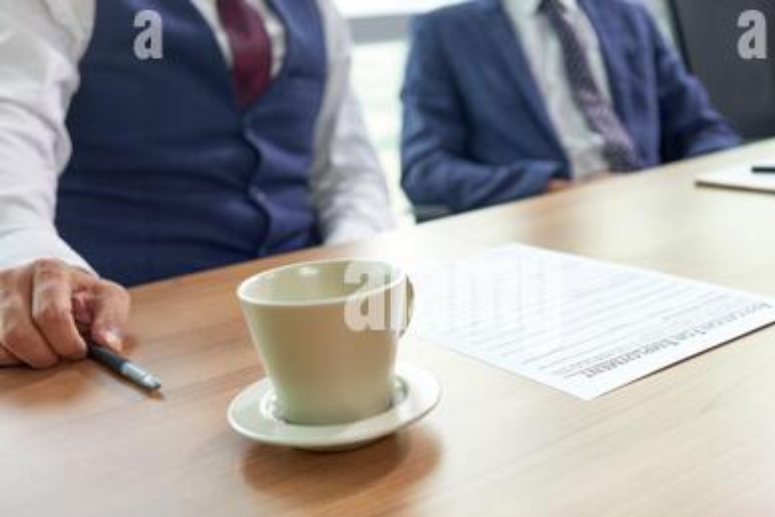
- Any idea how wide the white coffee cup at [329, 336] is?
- 10.5 cm
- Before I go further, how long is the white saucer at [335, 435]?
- 13.8 cm
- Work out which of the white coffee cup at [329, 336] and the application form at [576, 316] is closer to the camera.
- the white coffee cup
